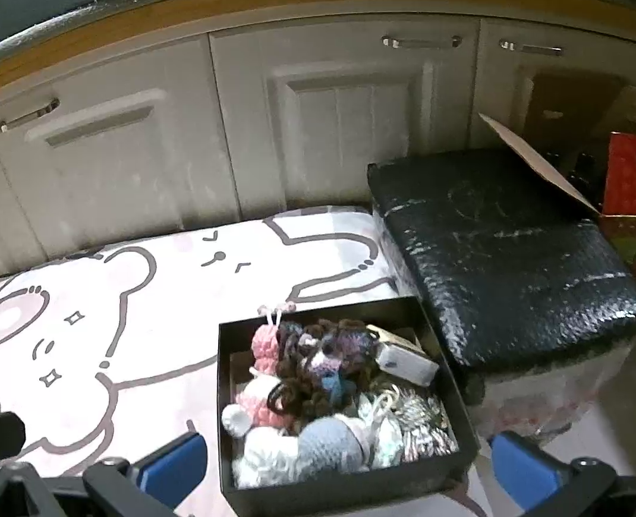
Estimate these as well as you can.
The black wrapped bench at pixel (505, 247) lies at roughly 45cm from the camera.
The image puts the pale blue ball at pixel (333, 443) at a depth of 30cm.
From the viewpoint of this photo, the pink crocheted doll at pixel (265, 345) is 39cm away.
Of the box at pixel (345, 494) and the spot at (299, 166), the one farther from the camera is the spot at (299, 166).
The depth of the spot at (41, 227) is 62cm.
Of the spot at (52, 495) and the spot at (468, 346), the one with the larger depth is the spot at (468, 346).
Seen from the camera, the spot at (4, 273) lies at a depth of 65cm.
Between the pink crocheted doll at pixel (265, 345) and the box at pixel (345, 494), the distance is 15cm.
